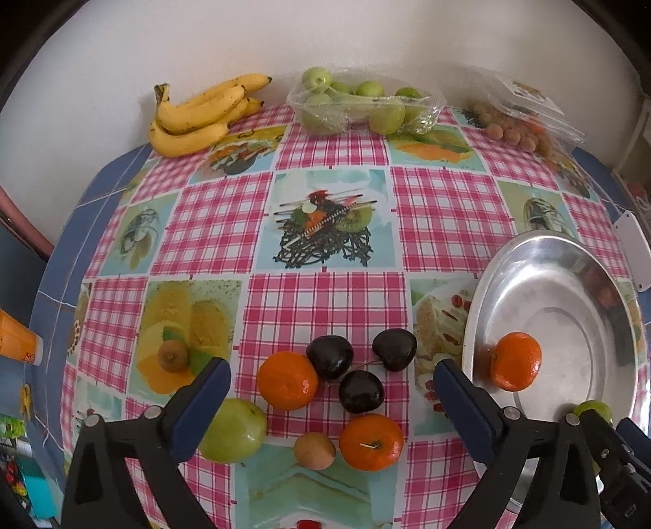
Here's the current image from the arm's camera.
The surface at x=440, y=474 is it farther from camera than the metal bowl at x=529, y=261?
No

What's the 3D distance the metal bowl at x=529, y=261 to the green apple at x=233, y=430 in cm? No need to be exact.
25

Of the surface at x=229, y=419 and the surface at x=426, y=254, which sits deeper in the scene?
surface at x=426, y=254

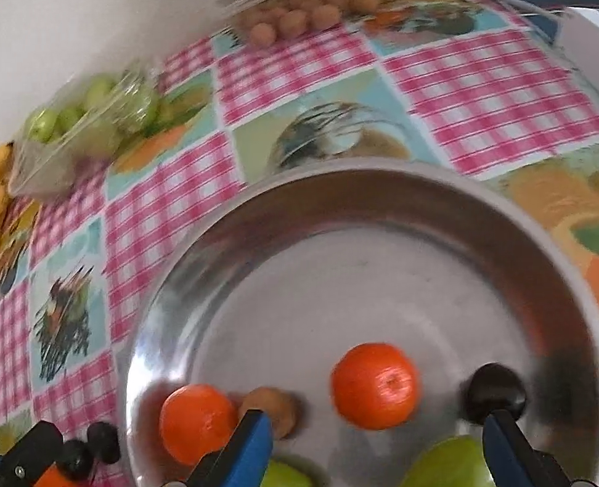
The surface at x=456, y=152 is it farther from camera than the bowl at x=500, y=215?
Yes

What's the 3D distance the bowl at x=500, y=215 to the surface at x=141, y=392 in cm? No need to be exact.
20

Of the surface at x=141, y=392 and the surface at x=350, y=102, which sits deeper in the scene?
surface at x=350, y=102

